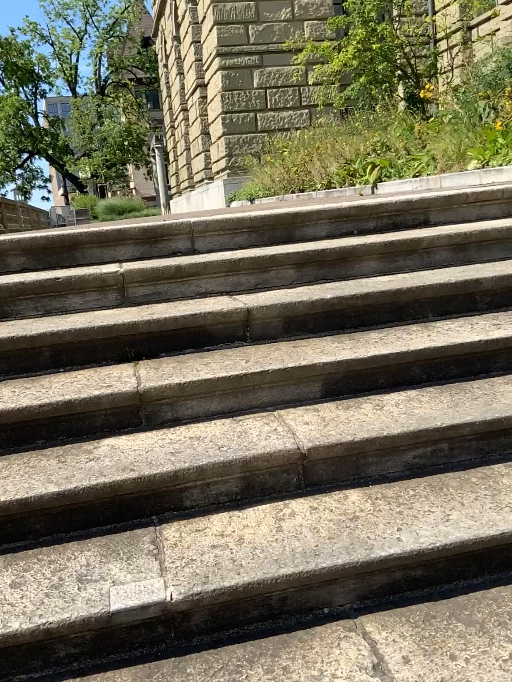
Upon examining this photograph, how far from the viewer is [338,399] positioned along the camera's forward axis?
2.05 m

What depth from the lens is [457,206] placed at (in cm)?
302

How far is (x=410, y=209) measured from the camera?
2938 mm

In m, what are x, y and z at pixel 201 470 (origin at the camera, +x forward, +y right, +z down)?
(1.71, -0.14, 0.34)

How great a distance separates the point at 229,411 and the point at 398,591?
0.72 meters

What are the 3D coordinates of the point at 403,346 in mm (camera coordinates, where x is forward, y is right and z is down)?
(2155, 481, 17)

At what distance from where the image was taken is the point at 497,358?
218 cm

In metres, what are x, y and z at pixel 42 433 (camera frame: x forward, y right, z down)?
(1.93, -0.62, 0.27)

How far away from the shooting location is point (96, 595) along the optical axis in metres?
1.42

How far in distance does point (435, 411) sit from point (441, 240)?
3.57ft

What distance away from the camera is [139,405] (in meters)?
1.99

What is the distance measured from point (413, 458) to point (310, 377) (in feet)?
1.34

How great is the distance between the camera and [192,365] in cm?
206

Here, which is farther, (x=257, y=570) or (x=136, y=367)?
(x=136, y=367)

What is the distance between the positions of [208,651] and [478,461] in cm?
92

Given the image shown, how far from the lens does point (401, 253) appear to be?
2.71m

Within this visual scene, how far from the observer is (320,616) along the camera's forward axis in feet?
4.97

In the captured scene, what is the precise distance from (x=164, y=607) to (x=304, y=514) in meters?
0.42

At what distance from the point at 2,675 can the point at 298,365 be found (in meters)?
1.14
